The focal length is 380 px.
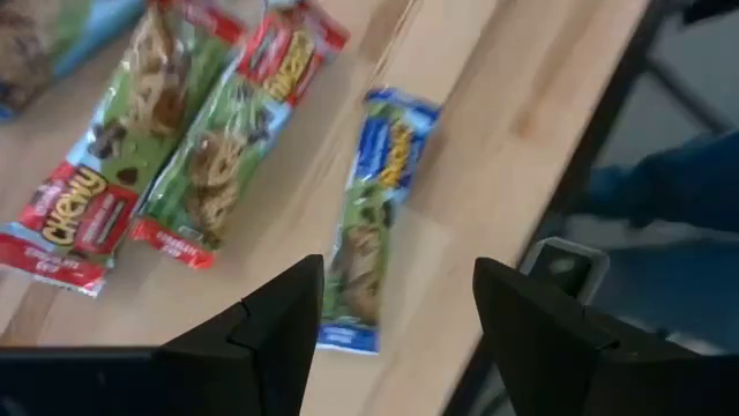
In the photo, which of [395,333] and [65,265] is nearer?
[65,265]

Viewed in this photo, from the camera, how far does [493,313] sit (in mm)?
94

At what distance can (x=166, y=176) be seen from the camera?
15.6cm

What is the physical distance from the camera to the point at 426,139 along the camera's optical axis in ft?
0.67

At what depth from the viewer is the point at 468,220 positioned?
0.715ft

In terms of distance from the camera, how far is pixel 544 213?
23.4 centimetres

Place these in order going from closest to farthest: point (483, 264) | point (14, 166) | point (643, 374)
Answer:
point (643, 374) → point (483, 264) → point (14, 166)

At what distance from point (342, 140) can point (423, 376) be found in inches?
5.68

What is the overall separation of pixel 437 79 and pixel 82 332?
210 mm

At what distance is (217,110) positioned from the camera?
158 millimetres

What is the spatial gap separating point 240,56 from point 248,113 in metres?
0.02

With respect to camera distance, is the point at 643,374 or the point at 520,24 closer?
the point at 643,374

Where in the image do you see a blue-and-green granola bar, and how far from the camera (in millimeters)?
(370, 220), 184 millimeters

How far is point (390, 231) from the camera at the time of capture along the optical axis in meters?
0.19

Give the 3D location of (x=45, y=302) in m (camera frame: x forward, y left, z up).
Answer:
(0.159, 0.140, -0.039)

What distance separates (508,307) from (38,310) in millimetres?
190

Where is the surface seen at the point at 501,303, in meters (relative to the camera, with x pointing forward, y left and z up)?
(0.090, -0.031, -0.022)

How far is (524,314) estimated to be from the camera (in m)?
0.08
